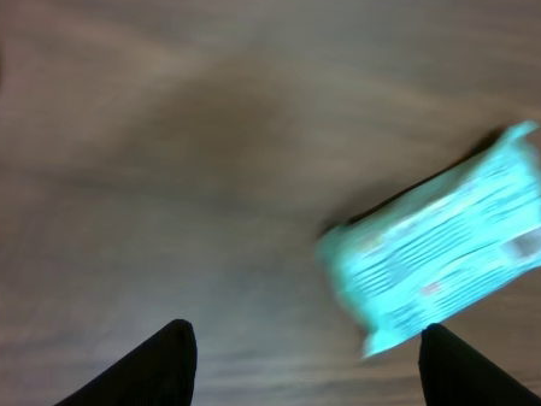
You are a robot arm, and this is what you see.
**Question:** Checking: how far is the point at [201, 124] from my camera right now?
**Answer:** 20.1 cm.

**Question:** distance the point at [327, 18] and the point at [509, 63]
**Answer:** 10.1 cm.

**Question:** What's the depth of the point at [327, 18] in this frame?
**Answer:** 19.0 cm.

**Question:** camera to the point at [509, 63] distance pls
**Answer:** 19.5 cm.

